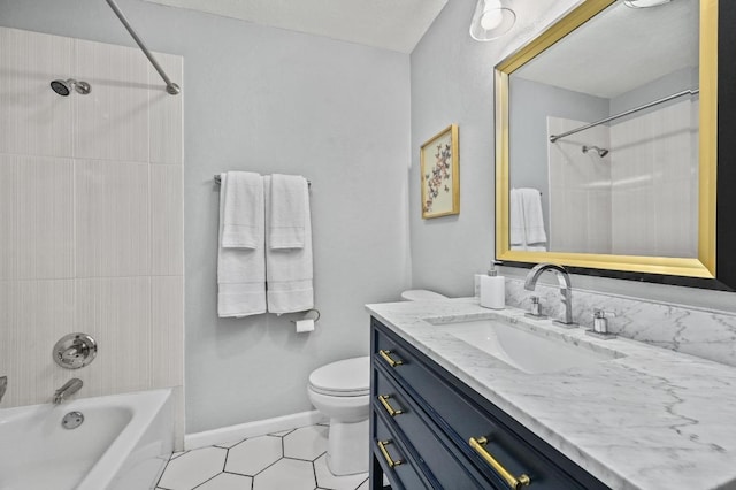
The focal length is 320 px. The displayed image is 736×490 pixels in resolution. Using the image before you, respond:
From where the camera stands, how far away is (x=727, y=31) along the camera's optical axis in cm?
66

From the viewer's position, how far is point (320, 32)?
1.96 m

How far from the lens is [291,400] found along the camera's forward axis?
192 cm

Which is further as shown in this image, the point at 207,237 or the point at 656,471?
the point at 207,237

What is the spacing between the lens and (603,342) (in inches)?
31.6

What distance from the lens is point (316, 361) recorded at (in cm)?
197

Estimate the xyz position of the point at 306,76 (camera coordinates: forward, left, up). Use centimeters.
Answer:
(196, 38, 104)

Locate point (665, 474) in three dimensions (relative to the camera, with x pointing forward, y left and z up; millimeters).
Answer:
(332, -310, -239)

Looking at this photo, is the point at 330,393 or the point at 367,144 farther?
the point at 367,144

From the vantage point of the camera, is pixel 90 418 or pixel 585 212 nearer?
pixel 585 212

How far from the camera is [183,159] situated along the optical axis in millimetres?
1718

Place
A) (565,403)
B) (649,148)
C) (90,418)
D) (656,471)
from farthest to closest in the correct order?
(90,418), (649,148), (565,403), (656,471)

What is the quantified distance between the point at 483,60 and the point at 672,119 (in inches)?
34.1

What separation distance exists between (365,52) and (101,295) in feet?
6.74

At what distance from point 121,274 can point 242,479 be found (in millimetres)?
1153

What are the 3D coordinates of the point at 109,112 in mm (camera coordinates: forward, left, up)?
(1597, 1295, 666)

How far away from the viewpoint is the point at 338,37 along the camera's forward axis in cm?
200

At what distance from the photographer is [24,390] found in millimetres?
1487

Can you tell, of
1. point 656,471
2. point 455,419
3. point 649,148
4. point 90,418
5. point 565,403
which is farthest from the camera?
point 90,418

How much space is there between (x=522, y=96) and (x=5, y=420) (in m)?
2.54

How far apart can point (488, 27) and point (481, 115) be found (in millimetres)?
351

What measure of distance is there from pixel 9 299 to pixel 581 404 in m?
2.20

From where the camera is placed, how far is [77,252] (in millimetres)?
1543
